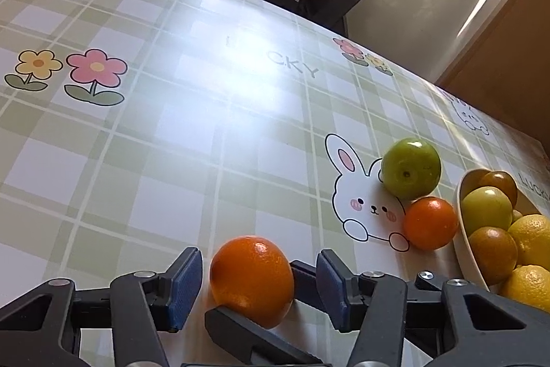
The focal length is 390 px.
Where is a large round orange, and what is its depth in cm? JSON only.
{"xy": [251, 277], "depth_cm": 13.6}
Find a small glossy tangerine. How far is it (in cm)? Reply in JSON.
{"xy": [430, 222], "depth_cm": 22.6}
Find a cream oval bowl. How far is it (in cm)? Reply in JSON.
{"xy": [467, 255], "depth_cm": 22.6}
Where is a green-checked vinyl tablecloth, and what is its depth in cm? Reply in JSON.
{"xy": [99, 179], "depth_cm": 17.7}
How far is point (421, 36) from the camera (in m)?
1.23
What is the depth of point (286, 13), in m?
0.41
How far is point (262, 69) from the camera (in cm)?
30.3
